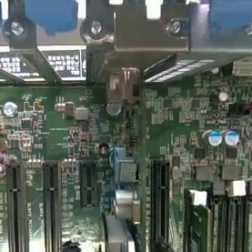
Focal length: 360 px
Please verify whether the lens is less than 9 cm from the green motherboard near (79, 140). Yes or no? No.
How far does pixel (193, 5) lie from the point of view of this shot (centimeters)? 9.5
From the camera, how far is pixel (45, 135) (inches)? 7.9
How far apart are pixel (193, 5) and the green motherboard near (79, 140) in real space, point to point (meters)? 0.122
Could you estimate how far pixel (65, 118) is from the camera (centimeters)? 20.1
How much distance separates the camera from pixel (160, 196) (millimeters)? 201
